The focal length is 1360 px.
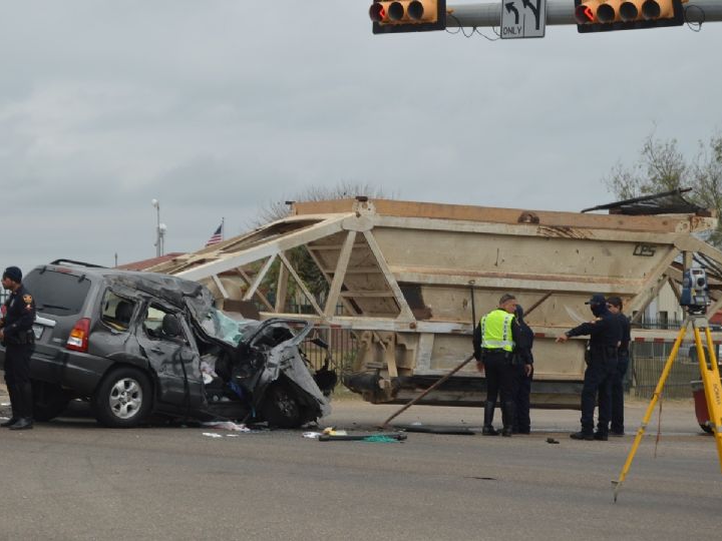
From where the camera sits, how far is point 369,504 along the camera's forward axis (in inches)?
385

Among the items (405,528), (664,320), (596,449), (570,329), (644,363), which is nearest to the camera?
(405,528)

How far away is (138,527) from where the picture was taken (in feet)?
27.5

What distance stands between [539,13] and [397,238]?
3651 mm

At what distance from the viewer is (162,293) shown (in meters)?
15.6

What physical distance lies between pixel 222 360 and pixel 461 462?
3.89m

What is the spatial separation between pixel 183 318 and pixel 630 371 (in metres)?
17.7

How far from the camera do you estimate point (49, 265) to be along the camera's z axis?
51.6ft

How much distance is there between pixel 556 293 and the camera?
18.6m

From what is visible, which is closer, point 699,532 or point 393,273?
point 699,532

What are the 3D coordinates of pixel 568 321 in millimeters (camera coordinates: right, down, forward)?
(2843, 696, 18735)

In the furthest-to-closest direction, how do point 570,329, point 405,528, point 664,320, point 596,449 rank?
1. point 664,320
2. point 570,329
3. point 596,449
4. point 405,528

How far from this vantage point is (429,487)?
35.8 feet

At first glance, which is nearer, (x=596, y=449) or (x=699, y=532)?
(x=699, y=532)

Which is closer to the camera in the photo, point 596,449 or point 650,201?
point 596,449

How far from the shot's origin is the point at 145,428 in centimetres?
1528

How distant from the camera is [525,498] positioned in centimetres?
1047

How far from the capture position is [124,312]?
50.4ft

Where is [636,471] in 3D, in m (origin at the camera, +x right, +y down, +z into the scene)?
(2.61, 1.91, 12.98)

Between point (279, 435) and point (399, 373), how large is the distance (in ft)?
9.51

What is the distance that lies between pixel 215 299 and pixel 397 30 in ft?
13.5

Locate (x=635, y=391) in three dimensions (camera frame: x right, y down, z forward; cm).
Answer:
(630, 278, 3138)

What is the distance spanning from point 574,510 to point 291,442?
510 centimetres
